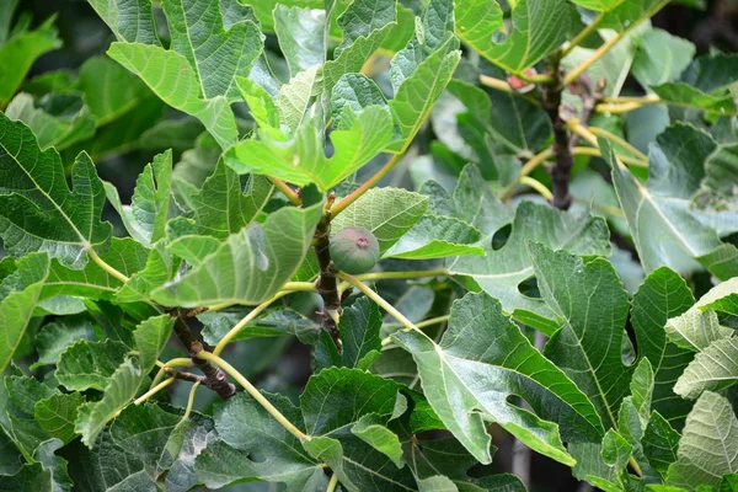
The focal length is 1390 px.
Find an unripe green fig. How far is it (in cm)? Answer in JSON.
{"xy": [354, 250], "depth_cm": 110.6}
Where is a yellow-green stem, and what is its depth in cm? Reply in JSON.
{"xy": [253, 394], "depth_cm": 114.6}
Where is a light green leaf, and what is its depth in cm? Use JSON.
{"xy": [511, 373], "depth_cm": 112.7}
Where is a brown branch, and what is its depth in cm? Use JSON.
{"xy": [559, 137], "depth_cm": 149.3}
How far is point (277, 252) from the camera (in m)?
1.029
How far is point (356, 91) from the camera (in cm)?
110.7
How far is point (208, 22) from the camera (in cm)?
116.7
